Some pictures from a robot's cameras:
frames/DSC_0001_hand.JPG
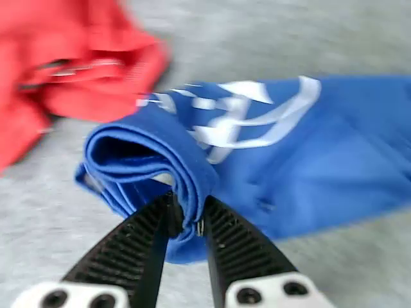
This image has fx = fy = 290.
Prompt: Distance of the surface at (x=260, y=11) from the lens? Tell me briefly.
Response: Around 22.8 centimetres.

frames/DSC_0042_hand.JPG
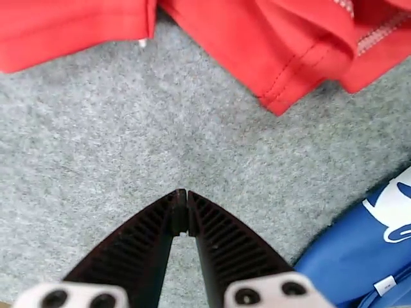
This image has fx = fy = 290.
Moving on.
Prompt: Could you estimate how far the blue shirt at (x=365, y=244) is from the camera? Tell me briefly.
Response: Close to 18.2 centimetres.

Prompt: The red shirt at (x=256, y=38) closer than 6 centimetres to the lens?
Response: no

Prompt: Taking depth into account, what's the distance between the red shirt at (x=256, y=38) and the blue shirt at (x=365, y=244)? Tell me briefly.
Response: 14.2 centimetres

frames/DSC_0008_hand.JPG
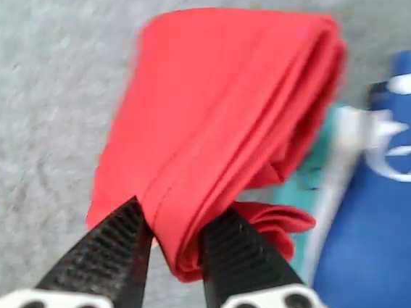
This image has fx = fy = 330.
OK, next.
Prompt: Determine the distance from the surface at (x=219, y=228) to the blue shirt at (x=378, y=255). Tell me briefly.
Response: Roughly 9.7 centimetres in a straight line.

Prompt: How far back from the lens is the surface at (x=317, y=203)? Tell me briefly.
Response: Roughly 21.5 centimetres from the viewpoint.

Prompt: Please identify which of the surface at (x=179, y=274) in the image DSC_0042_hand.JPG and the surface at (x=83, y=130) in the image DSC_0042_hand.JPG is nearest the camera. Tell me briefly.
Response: The surface at (x=83, y=130) in the image DSC_0042_hand.JPG is in front.

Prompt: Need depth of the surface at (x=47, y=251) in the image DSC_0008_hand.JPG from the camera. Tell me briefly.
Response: Roughly 25.9 centimetres.

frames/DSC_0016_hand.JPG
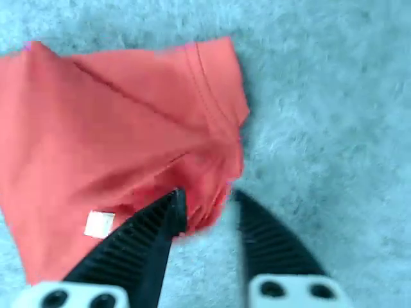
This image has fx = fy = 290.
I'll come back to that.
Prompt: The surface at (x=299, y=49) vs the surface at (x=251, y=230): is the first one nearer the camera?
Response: no

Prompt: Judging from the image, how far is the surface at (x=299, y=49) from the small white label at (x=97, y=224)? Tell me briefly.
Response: About 16.4 centimetres, straight-line.

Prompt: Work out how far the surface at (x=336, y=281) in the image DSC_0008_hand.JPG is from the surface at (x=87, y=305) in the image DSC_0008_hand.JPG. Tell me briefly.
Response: Around 13.5 centimetres.

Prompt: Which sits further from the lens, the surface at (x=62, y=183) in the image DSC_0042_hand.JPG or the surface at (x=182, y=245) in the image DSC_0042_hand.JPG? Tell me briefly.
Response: It's the surface at (x=182, y=245) in the image DSC_0042_hand.JPG.

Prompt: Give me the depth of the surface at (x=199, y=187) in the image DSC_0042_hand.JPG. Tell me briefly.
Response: Maybe 18.8 centimetres.

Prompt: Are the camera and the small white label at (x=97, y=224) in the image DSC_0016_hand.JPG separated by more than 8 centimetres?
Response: yes

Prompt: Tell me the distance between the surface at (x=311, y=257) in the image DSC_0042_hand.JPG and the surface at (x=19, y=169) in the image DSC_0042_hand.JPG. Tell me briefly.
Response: About 19.8 centimetres, straight-line.

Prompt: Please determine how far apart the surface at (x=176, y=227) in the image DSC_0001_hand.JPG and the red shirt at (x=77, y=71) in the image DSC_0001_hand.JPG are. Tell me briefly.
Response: That's roughly 16.9 centimetres.

